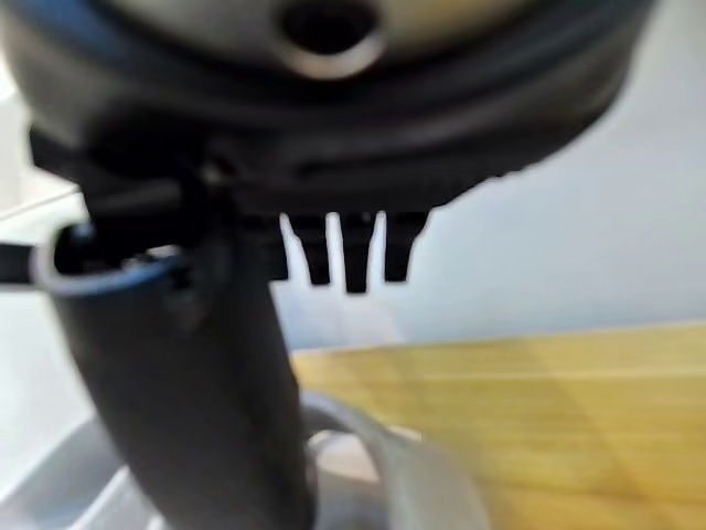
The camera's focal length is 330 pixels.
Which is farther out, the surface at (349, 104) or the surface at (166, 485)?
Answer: The surface at (166, 485).
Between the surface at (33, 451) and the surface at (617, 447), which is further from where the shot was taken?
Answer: The surface at (33, 451).
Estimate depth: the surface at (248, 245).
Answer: 68 millimetres.
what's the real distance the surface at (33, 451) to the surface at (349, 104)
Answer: 577 millimetres.
